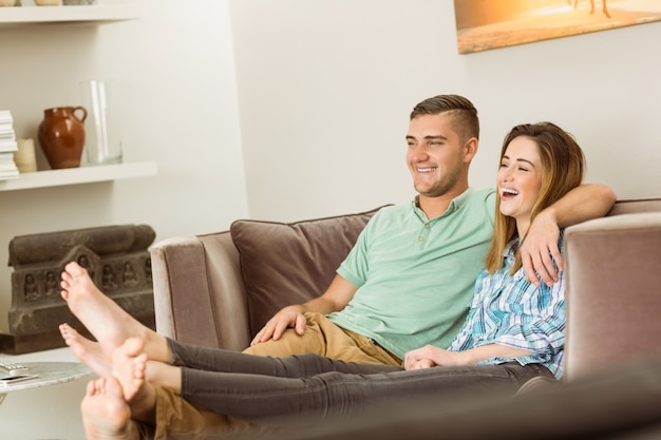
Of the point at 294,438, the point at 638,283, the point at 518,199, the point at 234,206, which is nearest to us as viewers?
the point at 294,438

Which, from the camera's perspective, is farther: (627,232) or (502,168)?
(502,168)

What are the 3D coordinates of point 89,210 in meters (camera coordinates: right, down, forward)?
(-1.04, -0.04, 4.09)

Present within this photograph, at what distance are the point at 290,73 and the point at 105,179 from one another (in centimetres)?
88

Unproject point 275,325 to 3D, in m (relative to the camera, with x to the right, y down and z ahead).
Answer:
(-0.13, 0.25, 2.24)

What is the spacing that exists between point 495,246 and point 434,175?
1.03 feet

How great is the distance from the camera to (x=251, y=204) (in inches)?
172

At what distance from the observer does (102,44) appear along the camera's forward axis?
4102mm

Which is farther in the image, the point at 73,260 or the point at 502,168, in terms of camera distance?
the point at 73,260

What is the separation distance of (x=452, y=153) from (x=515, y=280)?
489 millimetres

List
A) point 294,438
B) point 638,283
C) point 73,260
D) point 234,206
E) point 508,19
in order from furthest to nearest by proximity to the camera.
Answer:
point 234,206
point 73,260
point 508,19
point 638,283
point 294,438

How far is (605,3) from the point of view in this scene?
2549 millimetres

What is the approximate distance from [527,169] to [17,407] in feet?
7.58

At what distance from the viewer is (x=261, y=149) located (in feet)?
13.8

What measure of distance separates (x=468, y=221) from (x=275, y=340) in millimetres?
562

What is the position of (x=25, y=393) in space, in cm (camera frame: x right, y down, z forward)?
(-121, 69, 375)

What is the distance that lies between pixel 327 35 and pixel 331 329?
1.80 metres

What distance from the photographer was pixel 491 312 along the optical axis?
2.09 metres

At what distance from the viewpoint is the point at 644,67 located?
251 cm

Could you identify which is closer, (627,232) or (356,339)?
(627,232)

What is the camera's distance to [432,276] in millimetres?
2299

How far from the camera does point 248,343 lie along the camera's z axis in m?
2.48

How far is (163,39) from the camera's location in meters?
4.25
